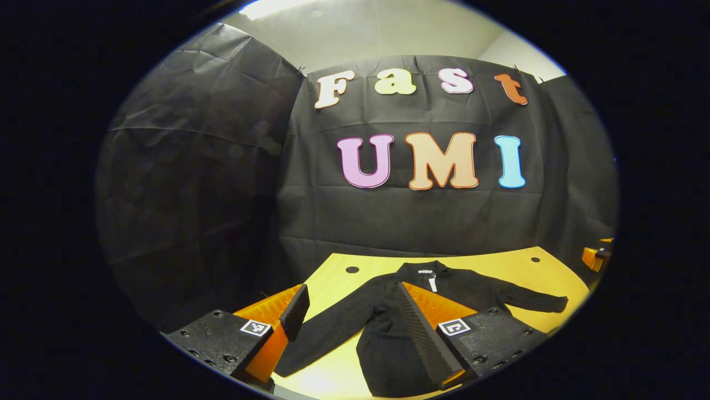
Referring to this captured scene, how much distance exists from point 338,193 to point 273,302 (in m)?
0.832

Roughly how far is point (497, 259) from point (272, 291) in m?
1.152

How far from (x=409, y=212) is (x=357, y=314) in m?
0.572

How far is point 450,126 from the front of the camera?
26.68 inches

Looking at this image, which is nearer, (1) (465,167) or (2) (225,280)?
(2) (225,280)

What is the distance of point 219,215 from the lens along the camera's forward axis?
507 mm

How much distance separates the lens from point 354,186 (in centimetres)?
88.3

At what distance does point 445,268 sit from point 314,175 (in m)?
0.811

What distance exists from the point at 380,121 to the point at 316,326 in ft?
3.151

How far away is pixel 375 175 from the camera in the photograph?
840 mm

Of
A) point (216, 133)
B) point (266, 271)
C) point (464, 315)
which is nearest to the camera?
point (464, 315)

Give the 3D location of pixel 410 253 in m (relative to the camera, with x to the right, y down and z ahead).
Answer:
(0.275, 0.292, 0.813)

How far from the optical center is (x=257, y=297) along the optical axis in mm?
639

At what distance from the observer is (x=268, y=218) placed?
84.1 centimetres

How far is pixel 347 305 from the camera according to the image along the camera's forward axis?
1.283ft

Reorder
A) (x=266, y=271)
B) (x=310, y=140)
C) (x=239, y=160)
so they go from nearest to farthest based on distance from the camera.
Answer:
1. (x=239, y=160)
2. (x=266, y=271)
3. (x=310, y=140)

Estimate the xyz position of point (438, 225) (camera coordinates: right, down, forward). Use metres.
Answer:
(0.393, 0.124, 0.755)

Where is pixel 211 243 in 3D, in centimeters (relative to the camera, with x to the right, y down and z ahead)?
(-50.3, 16.5, 44.4)

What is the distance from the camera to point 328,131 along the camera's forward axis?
910mm

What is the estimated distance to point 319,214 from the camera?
3.117 ft

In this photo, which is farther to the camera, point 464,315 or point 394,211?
point 394,211

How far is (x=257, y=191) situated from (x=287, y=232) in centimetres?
34.0

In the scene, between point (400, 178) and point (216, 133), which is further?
point (400, 178)
